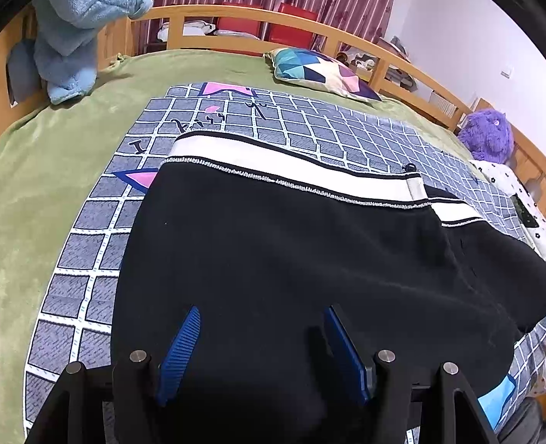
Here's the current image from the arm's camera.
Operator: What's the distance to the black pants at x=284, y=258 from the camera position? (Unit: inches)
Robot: The range from the camera to the black pants at x=284, y=258 is 5.8 in.
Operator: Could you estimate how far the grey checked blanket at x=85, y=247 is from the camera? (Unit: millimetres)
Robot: The distance between the lens and the grey checked blanket at x=85, y=247 is 139 mm.
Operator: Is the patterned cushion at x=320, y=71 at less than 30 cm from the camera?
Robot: no
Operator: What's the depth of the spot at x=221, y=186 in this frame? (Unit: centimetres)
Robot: The spot at x=221, y=186 is at a depth of 17.3 cm.
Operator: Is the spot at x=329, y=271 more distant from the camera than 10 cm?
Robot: yes
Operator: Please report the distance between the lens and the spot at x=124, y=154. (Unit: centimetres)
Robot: From the viewpoint of this photo, the spot at x=124, y=154 is 22.6 cm away.
